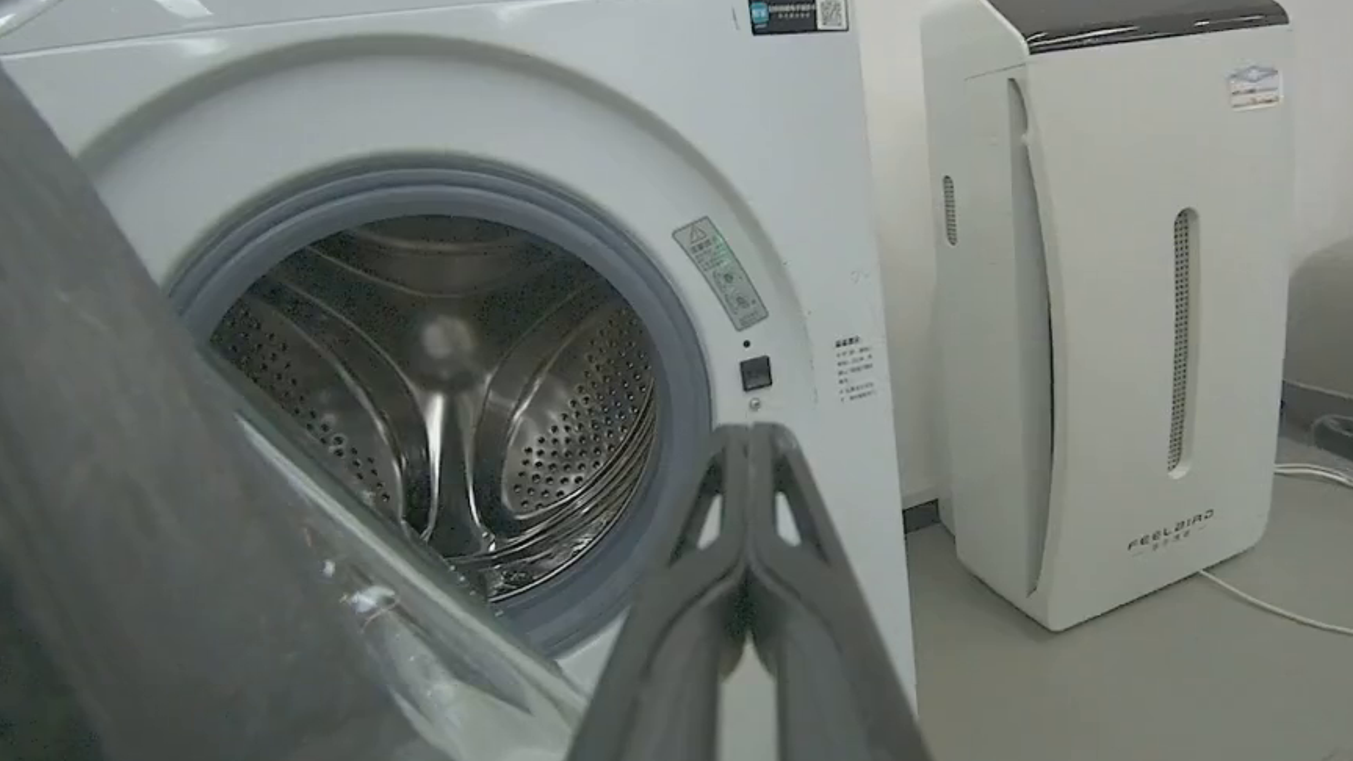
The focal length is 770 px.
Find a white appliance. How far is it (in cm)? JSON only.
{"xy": [1101, 74], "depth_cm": 74.7}
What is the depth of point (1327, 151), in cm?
136.6
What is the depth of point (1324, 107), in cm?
133.6
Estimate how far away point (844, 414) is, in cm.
54.7
